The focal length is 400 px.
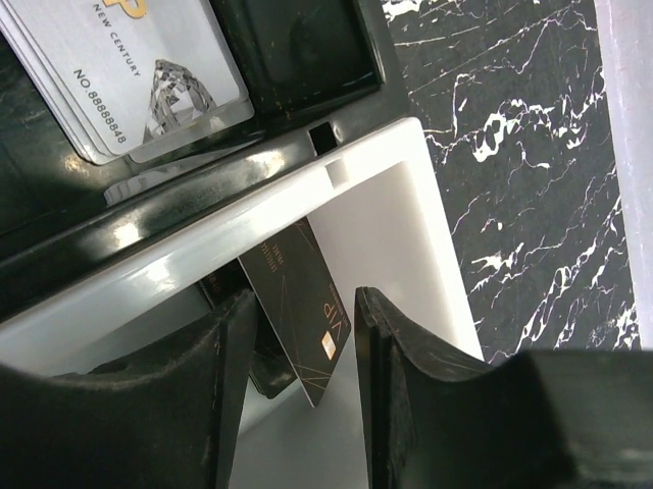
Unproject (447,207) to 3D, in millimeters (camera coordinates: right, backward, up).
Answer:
(75, -251, 26)

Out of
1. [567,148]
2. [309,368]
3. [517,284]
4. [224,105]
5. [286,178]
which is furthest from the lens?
[567,148]

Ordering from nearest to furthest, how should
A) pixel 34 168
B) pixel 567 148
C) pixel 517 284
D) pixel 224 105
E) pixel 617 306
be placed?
pixel 34 168
pixel 224 105
pixel 517 284
pixel 567 148
pixel 617 306

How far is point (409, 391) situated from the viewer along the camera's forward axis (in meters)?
0.07

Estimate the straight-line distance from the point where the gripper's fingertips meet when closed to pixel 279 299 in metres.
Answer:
0.02

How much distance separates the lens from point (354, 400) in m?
0.19

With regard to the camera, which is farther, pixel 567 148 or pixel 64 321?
pixel 567 148

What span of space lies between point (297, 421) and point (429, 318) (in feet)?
0.28

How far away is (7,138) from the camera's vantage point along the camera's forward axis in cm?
12.4

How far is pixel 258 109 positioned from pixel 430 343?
0.387 ft

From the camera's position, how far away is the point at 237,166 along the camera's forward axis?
0.09 meters

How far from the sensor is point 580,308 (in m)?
0.38

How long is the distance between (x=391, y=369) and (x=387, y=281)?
0.08 meters

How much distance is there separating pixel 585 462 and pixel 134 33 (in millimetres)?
160

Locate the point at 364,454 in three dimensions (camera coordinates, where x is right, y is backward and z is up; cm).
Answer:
(1.6, -16.8, -8.7)

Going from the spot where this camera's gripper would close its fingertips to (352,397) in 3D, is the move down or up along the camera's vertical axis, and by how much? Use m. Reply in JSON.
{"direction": "down", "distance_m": 0.054}

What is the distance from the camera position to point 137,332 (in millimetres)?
151

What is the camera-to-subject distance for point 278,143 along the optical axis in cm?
9.5

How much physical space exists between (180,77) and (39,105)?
0.04m

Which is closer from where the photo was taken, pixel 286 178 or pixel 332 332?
pixel 286 178

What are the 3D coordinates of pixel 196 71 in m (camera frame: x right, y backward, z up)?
(-0.048, -0.146, 0.065)

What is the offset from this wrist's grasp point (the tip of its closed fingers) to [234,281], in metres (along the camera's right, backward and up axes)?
(-0.030, -0.014, 0.003)

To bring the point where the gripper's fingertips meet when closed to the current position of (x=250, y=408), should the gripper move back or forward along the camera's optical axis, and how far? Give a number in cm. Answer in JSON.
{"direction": "forward", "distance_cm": 3.4}

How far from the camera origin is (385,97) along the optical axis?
0.11m

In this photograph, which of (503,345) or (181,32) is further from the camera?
(503,345)

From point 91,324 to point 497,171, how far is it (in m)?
0.27

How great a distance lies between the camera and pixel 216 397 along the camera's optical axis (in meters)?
0.10
